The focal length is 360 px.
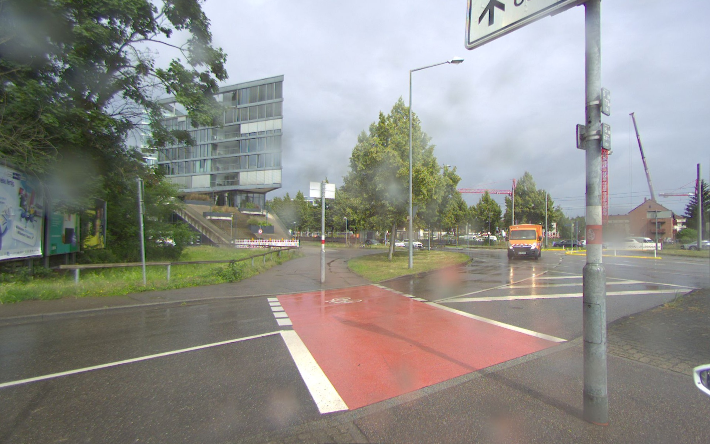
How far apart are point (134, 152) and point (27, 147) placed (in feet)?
11.7

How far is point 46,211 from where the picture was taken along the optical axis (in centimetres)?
1278

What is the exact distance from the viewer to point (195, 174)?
7244cm

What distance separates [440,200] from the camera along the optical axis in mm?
32690

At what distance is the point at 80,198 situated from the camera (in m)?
11.7

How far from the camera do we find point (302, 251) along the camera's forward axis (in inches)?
1125

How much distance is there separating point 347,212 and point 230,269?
2051 inches

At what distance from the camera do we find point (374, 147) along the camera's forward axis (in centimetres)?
2286

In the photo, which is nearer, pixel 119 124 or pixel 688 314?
pixel 688 314

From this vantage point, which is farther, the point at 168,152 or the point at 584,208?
the point at 168,152

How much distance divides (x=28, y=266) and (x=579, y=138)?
1533 cm

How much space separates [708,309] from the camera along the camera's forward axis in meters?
6.78

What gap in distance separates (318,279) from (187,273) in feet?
14.0

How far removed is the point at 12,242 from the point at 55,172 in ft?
7.49

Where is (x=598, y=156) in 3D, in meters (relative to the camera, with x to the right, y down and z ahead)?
(1.96, -0.53, 2.96)

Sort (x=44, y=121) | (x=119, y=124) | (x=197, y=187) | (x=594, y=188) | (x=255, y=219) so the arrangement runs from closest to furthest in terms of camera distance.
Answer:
(x=594, y=188) < (x=44, y=121) < (x=119, y=124) < (x=255, y=219) < (x=197, y=187)

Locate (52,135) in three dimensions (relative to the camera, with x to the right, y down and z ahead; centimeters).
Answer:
(-948, -266, 1129)

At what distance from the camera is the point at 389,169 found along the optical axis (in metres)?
23.4

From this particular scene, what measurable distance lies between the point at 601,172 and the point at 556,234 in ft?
1.89

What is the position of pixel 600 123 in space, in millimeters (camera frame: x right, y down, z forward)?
(1921, -769, 2880)

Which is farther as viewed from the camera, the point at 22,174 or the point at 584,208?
the point at 22,174

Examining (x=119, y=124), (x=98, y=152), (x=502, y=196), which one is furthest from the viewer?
(x=502, y=196)

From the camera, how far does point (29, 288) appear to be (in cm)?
841
